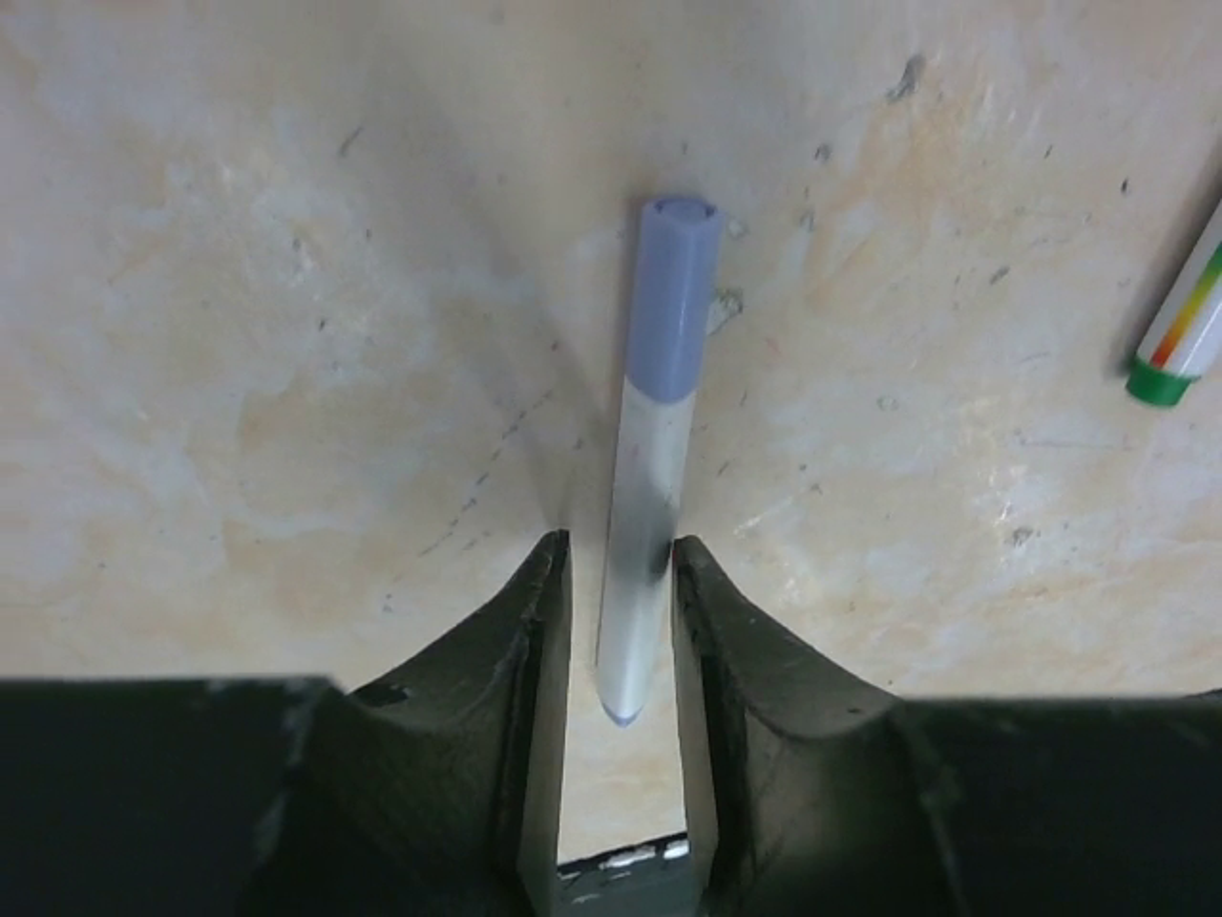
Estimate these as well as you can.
**What is the length of the blue cap at (680, 228) at its widest or tallest, whichever is longer? Use cm.**
3.2

**What's the blue cap at (680, 228)'s width? Use cm.**
1.2

**I want to know how far the green cap at (1152, 386) is from the camera. Use cm.**
13.1

